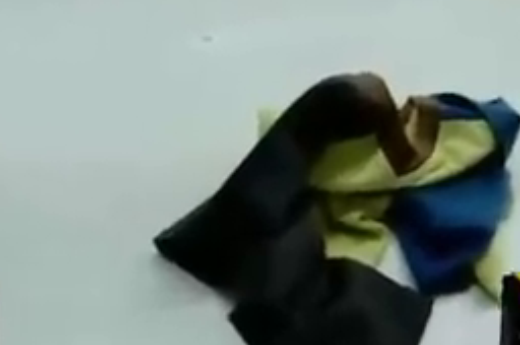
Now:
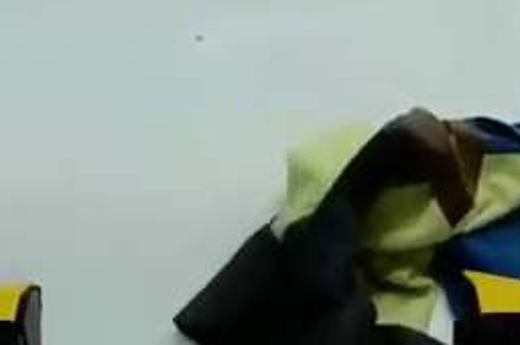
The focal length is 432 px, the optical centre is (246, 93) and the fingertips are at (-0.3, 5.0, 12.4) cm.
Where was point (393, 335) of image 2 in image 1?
[339, 266]
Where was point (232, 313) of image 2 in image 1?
[199, 233]
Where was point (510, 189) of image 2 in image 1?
[464, 151]
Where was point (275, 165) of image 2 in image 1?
[249, 124]
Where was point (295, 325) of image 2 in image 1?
[245, 246]
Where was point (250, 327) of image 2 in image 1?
[213, 248]
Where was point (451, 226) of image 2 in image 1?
[398, 175]
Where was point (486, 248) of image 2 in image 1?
[437, 202]
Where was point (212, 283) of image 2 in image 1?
[192, 212]
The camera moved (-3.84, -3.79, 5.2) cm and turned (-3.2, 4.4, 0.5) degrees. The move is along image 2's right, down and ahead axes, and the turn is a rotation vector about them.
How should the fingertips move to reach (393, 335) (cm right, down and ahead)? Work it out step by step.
Match in image 1: (339, 266)
Lens distortion: too large to triangulate
Estimated depth ≈ 18.6 cm
Right of the camera ≈ 7.5 cm
Down from the camera ≈ 12.4 cm
Offset = (right, down, depth) - fingertips = (7.5, 12.4, 18.6) - (-0.3, 5.0, 12.4) = (7.8, 7.4, 6.2) cm
If I closed now, would that point be between the fingertips? no
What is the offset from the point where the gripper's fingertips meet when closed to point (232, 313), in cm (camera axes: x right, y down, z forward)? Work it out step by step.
Match in image 1: (199, 233)
Lens distortion: too large to triangulate
Estimated depth ≈ 18.4 cm
Right of the camera ≈ -0.7 cm
Down from the camera ≈ 10.4 cm
Offset = (right, down, depth) - fingertips = (-0.7, 10.4, 18.4) - (-0.3, 5.0, 12.4) = (-0.4, 5.4, 6.0) cm
If I closed now, would that point be between the fingertips? no
